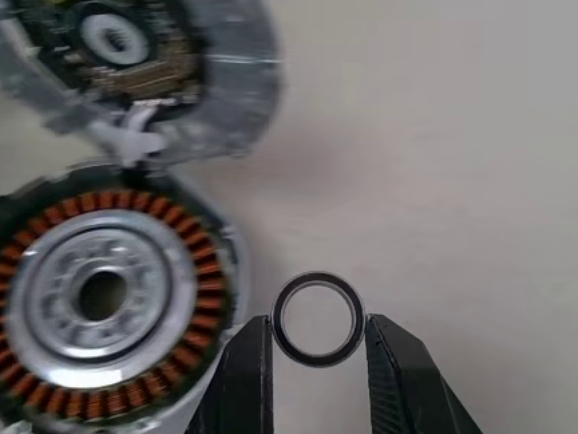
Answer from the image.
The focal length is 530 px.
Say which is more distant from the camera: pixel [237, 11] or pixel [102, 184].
pixel [102, 184]
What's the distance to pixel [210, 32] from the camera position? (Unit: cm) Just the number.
13.2
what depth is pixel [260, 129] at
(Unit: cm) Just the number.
15.2
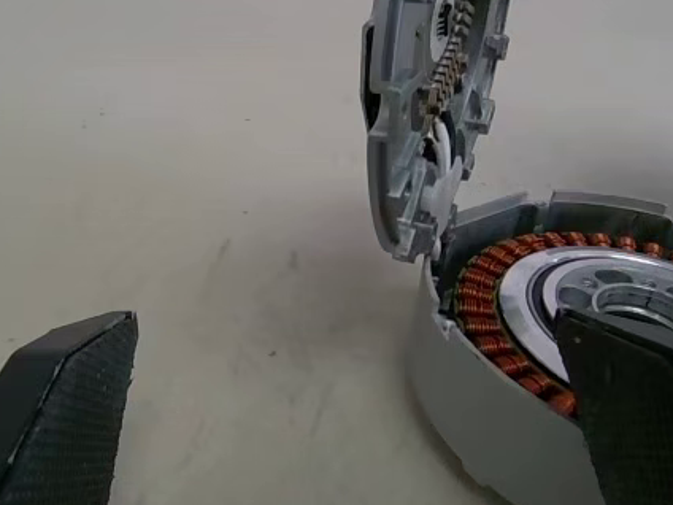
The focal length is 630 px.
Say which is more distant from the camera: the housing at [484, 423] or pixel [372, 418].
pixel [372, 418]
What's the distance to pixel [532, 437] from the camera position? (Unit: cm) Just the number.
10.7
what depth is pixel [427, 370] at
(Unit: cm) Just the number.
12.8
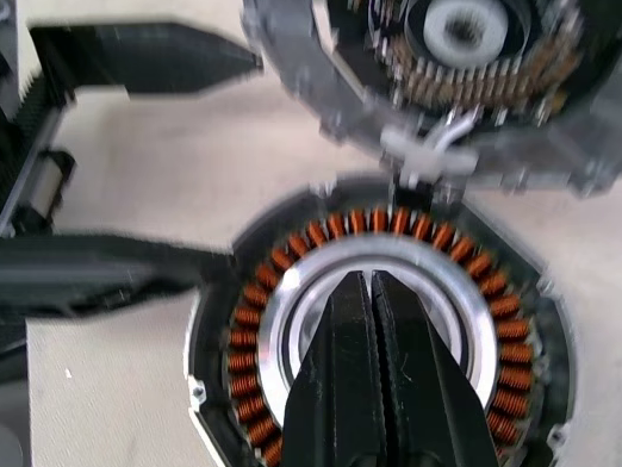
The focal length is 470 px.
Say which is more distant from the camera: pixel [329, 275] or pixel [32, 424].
pixel [32, 424]
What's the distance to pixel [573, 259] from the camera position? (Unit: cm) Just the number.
13.7
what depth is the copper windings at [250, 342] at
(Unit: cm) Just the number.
12.0
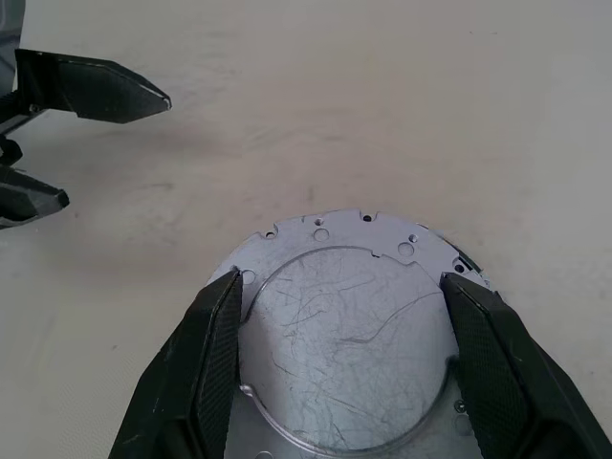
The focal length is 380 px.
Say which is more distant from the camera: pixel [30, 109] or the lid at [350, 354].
pixel [30, 109]
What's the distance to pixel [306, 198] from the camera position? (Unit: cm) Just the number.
17.3
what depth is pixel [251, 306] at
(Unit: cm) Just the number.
10.4
